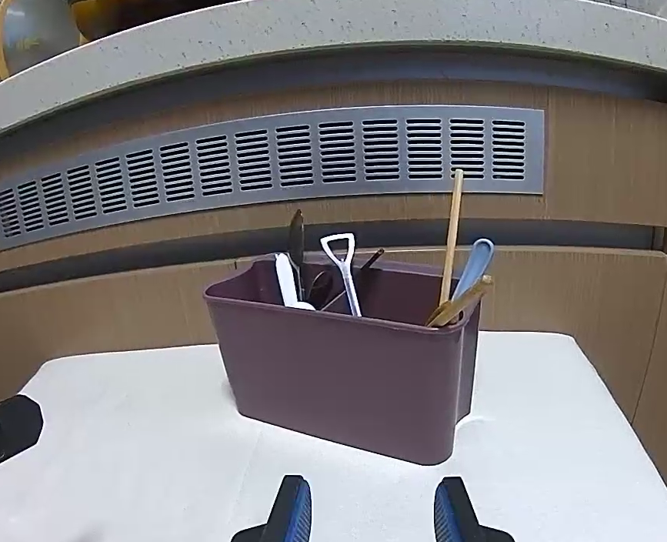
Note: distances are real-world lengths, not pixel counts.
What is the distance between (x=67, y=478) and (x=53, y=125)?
346 mm

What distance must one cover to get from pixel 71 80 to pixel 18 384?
1.316ft

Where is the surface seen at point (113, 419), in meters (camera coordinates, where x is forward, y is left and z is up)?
(0.374, 0.198, -0.122)

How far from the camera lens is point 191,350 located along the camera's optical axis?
47.8 cm

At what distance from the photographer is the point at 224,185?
431mm

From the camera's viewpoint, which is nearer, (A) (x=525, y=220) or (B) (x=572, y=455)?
(B) (x=572, y=455)

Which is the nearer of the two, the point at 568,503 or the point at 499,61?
the point at 568,503

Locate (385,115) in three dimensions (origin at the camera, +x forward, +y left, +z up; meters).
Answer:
(0.399, -0.042, 0.137)

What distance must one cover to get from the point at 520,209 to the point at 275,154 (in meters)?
0.23

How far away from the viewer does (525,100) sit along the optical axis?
382mm

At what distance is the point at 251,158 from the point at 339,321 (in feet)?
0.70

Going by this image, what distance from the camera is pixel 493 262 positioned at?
0.43 metres

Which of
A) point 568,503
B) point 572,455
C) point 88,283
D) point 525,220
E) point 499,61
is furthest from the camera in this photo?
point 88,283

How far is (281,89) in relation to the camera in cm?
40.0

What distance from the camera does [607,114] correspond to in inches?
14.71

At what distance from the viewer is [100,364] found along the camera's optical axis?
473mm

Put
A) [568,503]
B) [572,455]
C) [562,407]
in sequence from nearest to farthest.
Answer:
[568,503]
[572,455]
[562,407]

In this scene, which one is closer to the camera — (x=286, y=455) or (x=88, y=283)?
(x=286, y=455)

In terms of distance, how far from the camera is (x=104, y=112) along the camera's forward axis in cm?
41.5

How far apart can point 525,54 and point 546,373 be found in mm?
285

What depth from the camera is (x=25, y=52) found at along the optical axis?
0.67 metres

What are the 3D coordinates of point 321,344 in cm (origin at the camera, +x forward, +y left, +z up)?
(29.1, 0.8, -4.5)

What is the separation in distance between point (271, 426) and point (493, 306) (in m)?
0.24
